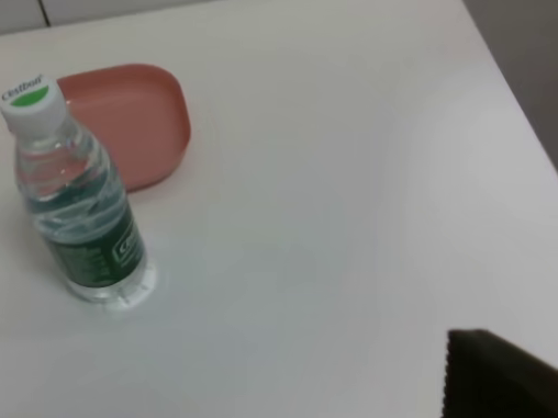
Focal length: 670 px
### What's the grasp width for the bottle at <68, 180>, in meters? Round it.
Something like 0.05 meters.

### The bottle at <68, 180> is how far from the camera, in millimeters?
Around 341 millimeters.

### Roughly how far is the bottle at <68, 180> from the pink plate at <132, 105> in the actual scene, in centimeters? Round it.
About 21 centimeters, straight-line.

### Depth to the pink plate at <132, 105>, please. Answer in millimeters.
It's roughly 538 millimeters from the lens.

